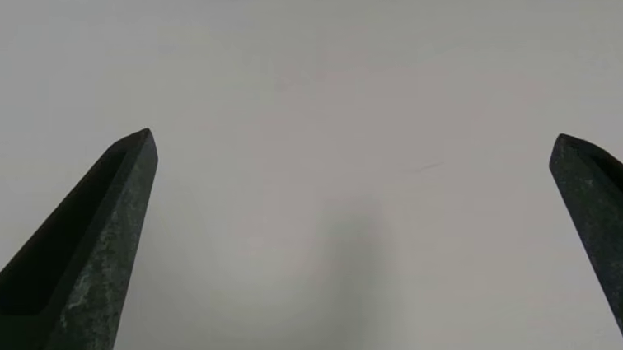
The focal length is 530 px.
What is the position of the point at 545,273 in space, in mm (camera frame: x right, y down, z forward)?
(96, 40, 219)

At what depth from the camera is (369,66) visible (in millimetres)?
277

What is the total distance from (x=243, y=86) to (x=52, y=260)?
0.21 meters

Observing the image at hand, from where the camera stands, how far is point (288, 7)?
0.30 metres

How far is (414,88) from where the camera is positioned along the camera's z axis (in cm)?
26.6

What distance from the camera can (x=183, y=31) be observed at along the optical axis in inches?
12.22

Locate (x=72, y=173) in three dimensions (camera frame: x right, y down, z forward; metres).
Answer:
(-0.128, -0.001, 0.283)

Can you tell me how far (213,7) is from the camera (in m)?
0.31

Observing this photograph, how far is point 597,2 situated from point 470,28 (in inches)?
2.53

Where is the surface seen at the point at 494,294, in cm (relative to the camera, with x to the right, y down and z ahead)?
(7.5, 4.9, 21.9)

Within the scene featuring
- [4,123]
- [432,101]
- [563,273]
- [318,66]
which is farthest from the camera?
[4,123]

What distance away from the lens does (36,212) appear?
0.908 ft

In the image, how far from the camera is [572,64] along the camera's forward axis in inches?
10.07

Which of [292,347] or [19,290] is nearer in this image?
[19,290]

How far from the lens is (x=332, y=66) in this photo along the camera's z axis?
0.921 ft

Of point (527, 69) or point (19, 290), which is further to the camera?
point (527, 69)

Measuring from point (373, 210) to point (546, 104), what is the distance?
0.317 ft

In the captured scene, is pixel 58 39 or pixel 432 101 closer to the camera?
pixel 432 101

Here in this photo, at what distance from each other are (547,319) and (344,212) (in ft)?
0.31

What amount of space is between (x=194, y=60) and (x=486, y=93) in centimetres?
15.9

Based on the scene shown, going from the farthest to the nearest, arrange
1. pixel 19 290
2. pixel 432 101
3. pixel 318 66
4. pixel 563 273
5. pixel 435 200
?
1. pixel 318 66
2. pixel 432 101
3. pixel 435 200
4. pixel 563 273
5. pixel 19 290

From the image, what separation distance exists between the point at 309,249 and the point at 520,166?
10.2cm

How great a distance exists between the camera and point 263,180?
260 millimetres
